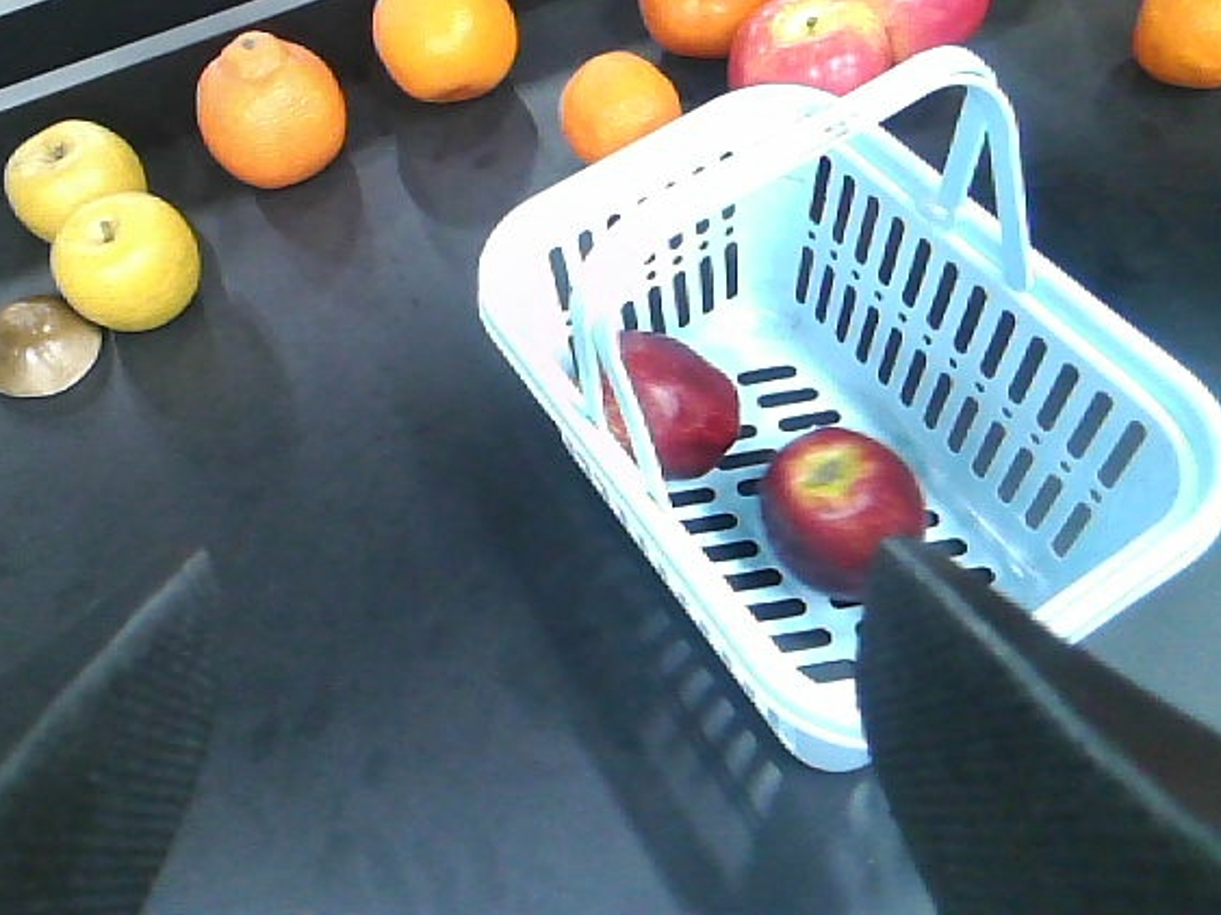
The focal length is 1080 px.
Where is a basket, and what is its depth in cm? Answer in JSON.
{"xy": [773, 230], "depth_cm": 55.8}
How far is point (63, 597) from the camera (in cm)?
56.9
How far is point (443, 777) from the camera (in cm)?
49.2
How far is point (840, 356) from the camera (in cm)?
57.4
